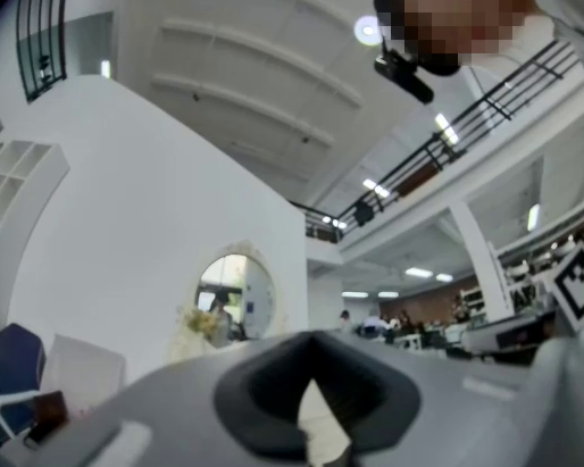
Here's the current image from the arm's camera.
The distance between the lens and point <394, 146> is 4.42 meters.
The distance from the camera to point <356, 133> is 4.26 meters.
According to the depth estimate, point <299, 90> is 3.84 meters from the camera.
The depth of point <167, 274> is 0.80 meters.
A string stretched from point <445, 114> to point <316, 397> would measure 6.47 meters.
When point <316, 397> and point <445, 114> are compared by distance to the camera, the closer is point <316, 397>.
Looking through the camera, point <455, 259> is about 3.85 meters away.
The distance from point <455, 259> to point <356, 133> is 4.80 meters.
